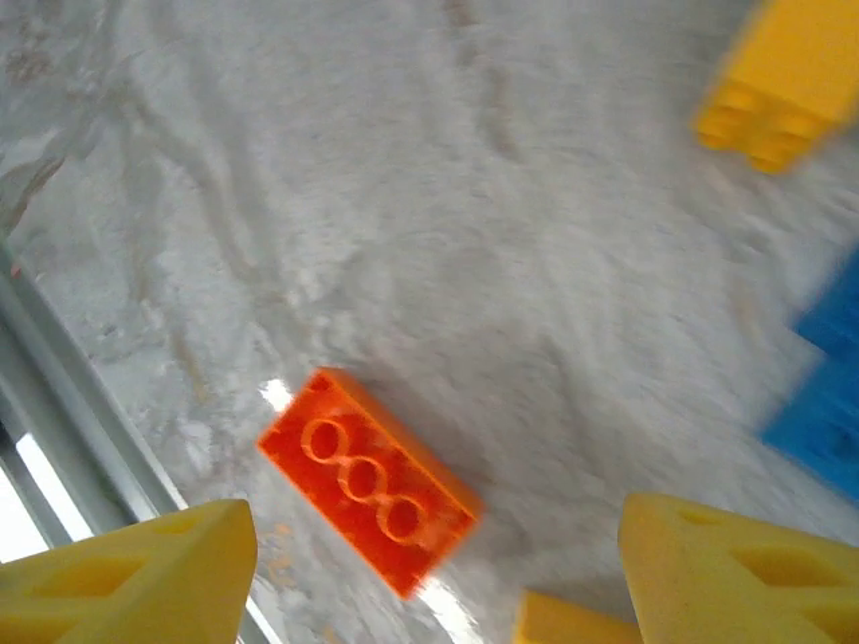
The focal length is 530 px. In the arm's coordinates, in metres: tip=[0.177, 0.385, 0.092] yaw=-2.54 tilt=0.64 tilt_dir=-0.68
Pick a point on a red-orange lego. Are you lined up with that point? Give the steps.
Red-orange lego: pixel (373, 482)
Where the gripper would land if it went straight down: (485, 471)
Offset right in the picture ≈ -0.031 m
Offset up in the picture ≈ -0.002 m
Picture right, in the arm's axes = (cos(yaw), sin(yaw)) = (cos(-2.54), sin(-2.54)) = (-0.824, -0.566)
Picture up, in the arm's axes = (-sin(yaw), cos(yaw)) = (0.566, -0.824)
Move = offset right × picture right + offset up × picture up = -0.031 × (-0.824, -0.566) + (-0.002) × (0.566, -0.824) = (0.024, 0.019) m
Target = tip + move = (0.177, 0.385) + (0.024, 0.019) = (0.201, 0.404) m
Distance to move = √(0.024² + 0.019²) = 0.031 m
Lined up (within 0.02 m)? 0.031 ≥ 0.02, so no
